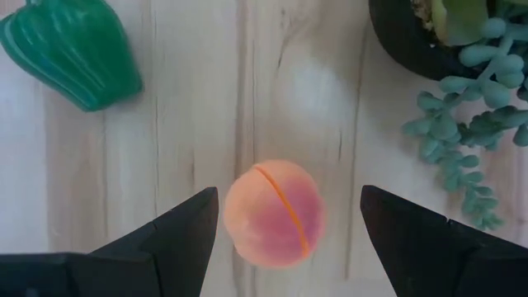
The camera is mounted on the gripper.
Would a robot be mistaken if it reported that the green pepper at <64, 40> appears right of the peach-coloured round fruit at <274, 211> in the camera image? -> Yes
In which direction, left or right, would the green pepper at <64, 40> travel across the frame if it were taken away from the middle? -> Left
